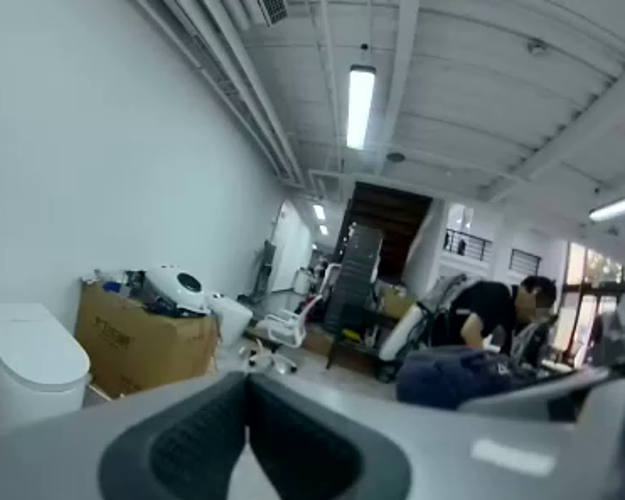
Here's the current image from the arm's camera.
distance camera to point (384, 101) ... 2.5 m
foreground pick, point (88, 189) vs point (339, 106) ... Point (88, 189)
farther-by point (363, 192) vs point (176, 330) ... 3.5 m
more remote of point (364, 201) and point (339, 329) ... Point (364, 201)
